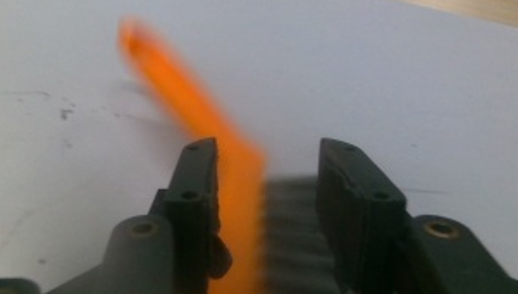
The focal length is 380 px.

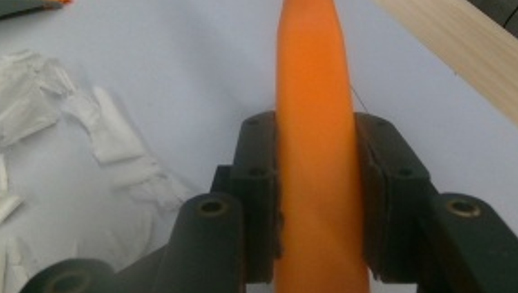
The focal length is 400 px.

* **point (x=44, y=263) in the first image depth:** 14.7 centimetres
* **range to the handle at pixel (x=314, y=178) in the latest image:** 8.7 centimetres
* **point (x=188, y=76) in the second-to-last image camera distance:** 23.1 centimetres
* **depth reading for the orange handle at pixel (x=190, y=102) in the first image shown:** 21.2 centimetres
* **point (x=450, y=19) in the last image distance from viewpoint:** 28.3 centimetres
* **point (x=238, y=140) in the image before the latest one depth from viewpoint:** 19.9 centimetres
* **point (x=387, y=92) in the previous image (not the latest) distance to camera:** 23.5 centimetres
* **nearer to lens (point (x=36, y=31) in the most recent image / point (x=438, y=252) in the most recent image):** point (x=438, y=252) in the most recent image
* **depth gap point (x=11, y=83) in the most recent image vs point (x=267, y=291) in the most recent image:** 3.6 centimetres
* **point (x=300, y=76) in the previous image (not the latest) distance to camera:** 23.9 centimetres
